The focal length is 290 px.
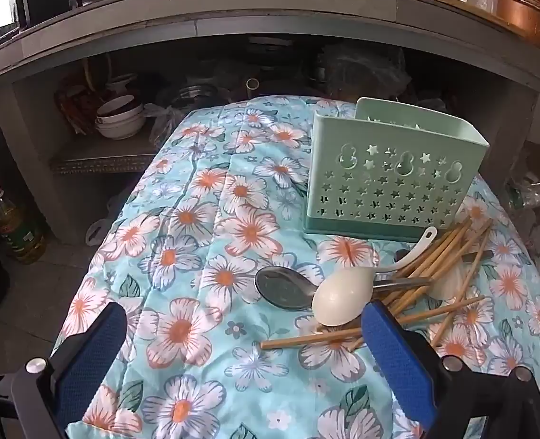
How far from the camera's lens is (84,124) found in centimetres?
80.2

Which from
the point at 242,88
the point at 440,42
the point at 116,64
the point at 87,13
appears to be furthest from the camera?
the point at 116,64

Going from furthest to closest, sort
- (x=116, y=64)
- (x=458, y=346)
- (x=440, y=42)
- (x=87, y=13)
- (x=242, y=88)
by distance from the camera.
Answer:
(x=116, y=64), (x=242, y=88), (x=440, y=42), (x=87, y=13), (x=458, y=346)

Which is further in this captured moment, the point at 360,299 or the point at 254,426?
the point at 360,299

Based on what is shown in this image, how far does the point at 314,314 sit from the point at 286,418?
0.316ft

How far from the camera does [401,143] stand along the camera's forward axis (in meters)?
0.25

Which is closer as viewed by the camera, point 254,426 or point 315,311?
point 254,426

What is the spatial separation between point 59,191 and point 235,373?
36.52 inches

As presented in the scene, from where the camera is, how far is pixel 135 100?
753mm

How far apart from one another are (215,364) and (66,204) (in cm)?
92.6

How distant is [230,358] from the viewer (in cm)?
21.7

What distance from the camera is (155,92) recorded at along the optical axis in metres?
0.97

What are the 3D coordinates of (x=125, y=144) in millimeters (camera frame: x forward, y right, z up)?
(765, -419, 225)

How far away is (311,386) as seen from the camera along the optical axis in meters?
0.20

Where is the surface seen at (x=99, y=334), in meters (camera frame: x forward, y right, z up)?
(0.078, -0.055, -0.038)

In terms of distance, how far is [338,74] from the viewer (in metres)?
0.68

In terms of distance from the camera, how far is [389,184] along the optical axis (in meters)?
0.28

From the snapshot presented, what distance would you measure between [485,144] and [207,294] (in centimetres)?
31.6

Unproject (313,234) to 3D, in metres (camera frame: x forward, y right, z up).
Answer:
(0.326, 0.048, -0.016)

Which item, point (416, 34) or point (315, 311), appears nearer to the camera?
point (315, 311)

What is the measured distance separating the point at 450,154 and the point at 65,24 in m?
0.70

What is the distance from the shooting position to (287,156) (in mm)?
421

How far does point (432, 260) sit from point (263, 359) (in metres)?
0.21
